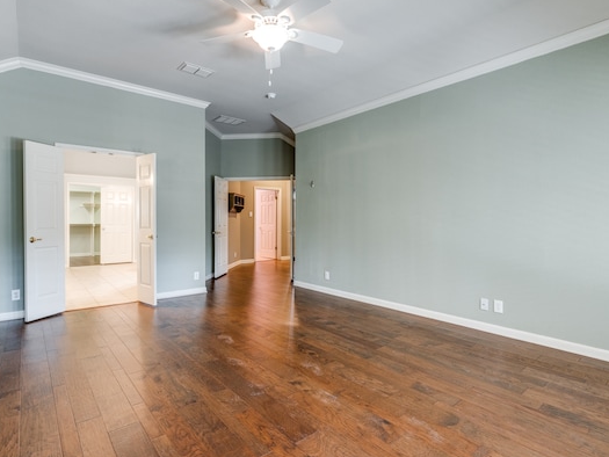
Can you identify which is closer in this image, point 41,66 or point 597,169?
point 597,169

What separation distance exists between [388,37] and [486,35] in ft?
3.13

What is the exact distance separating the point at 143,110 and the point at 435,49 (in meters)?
4.01

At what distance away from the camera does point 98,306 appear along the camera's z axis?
14.6 feet

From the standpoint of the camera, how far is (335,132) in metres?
5.52

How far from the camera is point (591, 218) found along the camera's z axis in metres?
3.14

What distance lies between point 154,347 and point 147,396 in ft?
3.08

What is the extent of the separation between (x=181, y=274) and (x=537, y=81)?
5174mm

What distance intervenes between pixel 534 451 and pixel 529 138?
2.91 meters

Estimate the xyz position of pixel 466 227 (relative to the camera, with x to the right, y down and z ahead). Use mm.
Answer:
(1899, -3, 3952)

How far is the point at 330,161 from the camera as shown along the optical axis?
562 centimetres

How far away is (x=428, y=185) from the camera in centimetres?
432

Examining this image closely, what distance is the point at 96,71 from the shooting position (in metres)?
4.20

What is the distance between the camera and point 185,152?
5.23m

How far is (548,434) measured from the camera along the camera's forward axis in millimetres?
1964

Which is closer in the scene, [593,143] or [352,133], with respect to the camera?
[593,143]

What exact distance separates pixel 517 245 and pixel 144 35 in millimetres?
4512

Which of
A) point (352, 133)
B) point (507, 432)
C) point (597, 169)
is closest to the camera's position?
point (507, 432)

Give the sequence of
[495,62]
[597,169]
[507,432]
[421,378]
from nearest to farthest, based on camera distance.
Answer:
[507,432]
[421,378]
[597,169]
[495,62]

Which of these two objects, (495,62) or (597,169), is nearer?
(597,169)

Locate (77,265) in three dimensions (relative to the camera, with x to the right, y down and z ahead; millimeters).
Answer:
(-6220, 1001, 8600)

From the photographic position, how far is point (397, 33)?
3.46 metres

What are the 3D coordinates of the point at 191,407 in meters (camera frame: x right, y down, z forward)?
(-0.74, 1.18, 2.09)
